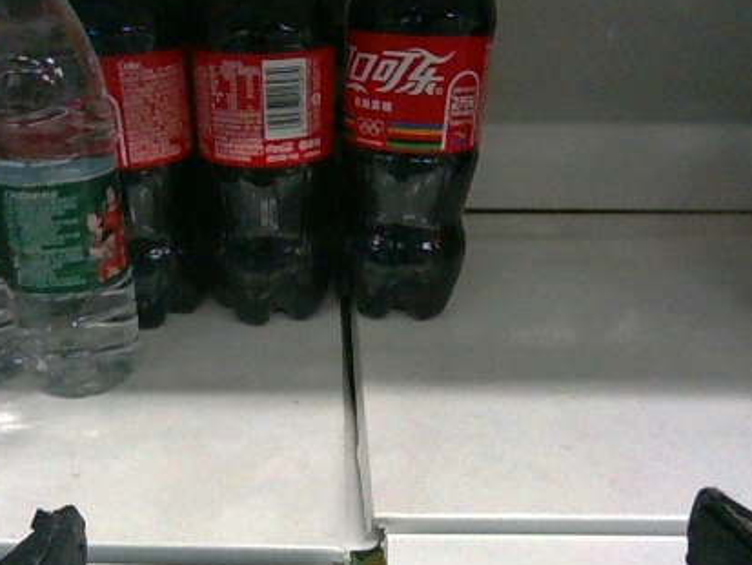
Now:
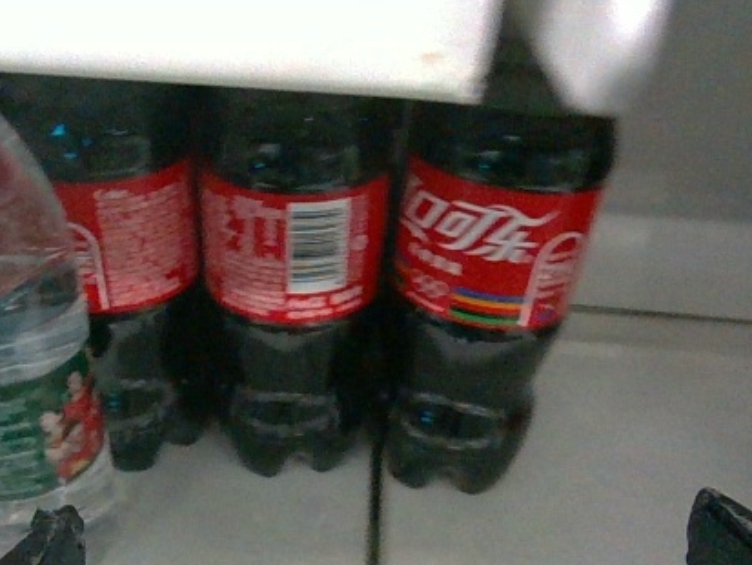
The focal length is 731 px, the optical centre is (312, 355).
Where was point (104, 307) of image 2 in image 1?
[125, 163]
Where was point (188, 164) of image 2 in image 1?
[184, 52]
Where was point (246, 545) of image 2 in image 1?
[245, 363]
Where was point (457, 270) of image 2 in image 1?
[390, 107]
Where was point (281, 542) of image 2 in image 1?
[273, 359]
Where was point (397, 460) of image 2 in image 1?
[361, 297]
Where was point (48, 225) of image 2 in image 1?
[91, 65]
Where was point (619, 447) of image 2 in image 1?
[540, 291]
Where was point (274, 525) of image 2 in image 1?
[266, 351]
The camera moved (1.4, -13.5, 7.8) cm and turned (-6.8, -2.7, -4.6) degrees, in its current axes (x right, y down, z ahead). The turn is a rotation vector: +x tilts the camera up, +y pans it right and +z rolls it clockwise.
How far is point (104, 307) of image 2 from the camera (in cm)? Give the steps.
In image 1: (125, 163)
Lens distortion: small
Without the rotation = (125, 163) rotated by (6.8, 2.7, 4.6) degrees = (174, 56)
Parallax in y = 56 - 307 = -251 px
Pixels from centre = 56 - 355 = -299 px
Depth = (focal length * move down - pixels from centre * move ahead) / parallax = (731 * (-13.5) - (-299) * 7.8) / (-251) = (-9868.5 - (-2332.2)) / (-251) = -7536.3 / (-251) = 30.0 cm
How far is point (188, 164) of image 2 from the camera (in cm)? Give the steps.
In image 1: (184, 52)
Lens distortion: small
Without the rotation = (184, 52) rotated by (6.8, 2.7, 4.6) degrees = (242, -62)
Parallax in y = -62 - 164 = -226 px
Pixels from centre = -62 - 355 = -417 px
Depth = (focal length * move down - pixels from centre * move ahead) / parallax = (731 * (-13.5) - (-417) * 7.8) / (-226) = (-9868.5 - (-3252.6)) / (-226) = -6615.9 / (-226) = 29.3 cm
